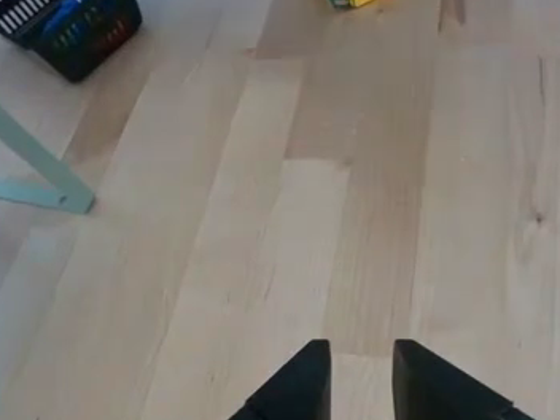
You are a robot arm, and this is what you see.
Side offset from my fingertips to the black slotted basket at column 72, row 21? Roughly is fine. Maybe 207 millimetres to the left.
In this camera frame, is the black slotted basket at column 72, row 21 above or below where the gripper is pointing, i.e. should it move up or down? Up, toward the black slotted basket at column 72, row 21.
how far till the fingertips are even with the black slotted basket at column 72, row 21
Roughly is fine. It's 365 millimetres.
